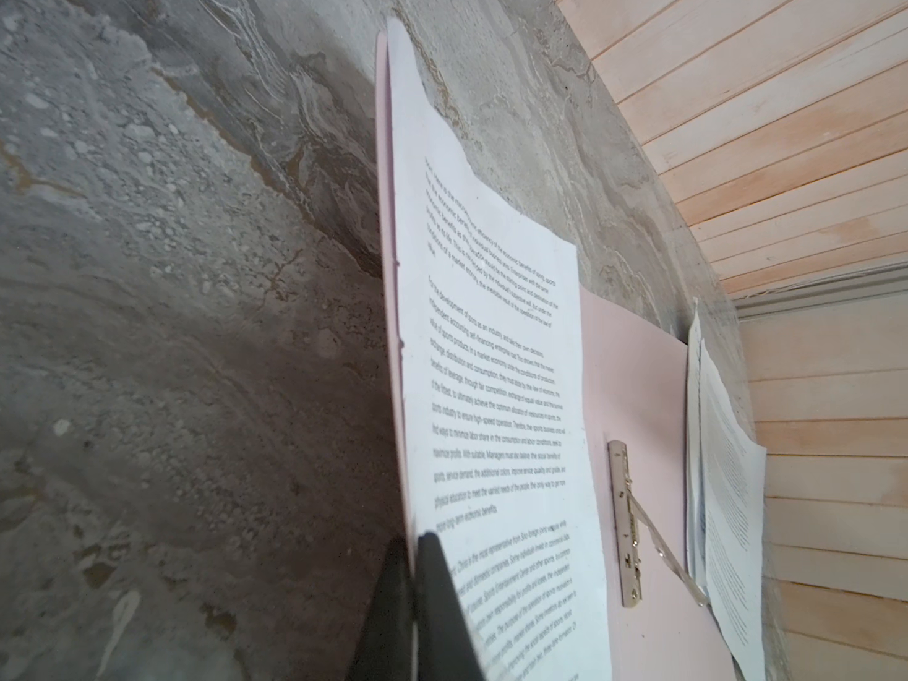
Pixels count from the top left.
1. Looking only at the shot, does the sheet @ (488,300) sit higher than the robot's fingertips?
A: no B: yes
B
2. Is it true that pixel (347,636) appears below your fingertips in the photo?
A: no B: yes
B
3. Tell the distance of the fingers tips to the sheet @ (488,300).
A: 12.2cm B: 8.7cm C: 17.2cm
A
